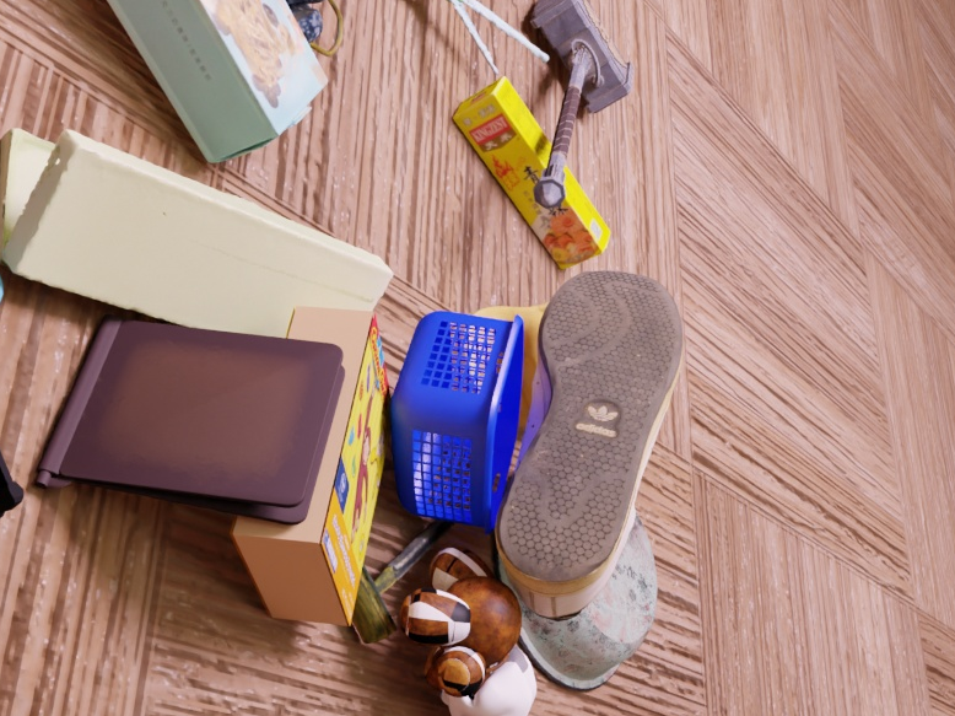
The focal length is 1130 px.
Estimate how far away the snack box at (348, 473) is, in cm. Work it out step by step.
Edges: (346, 310), (286, 620)
True size ~ 15.4 cm
Size in the image = sqrt((346 - 286)**2 + (620 - 310)**2) = 316 px
Depth = focal length * true size / size in the image = 1130 * 15.4 / 316 = 55.1 cm
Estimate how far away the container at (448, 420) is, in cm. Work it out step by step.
Edges: (463, 313), (444, 521)
True size ~ 11.7 cm
Size in the image = sqrt((463 - 444)**2 + (521 - 313)**2) = 209 px
Depth = focal length * true size / size in the image = 1130 * 11.7 / 209 = 63.3 cm
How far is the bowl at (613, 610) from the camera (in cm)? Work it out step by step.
Edges: (520, 643), (654, 557)
True size ~ 10.6 cm
Size in the image = sqrt((654 - 520)**2 + (643 - 557)**2) = 159 px
Depth = focal length * true size / size in the image = 1130 * 10.6 / 159 = 75.3 cm
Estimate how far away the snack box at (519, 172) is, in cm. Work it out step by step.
Edges: (475, 92), (589, 257)
True size ~ 14.8 cm
Size in the image = sqrt((589 - 475)**2 + (257 - 92)**2) = 201 px
Depth = focal length * true size / size in the image = 1130 * 14.8 / 201 = 83.2 cm
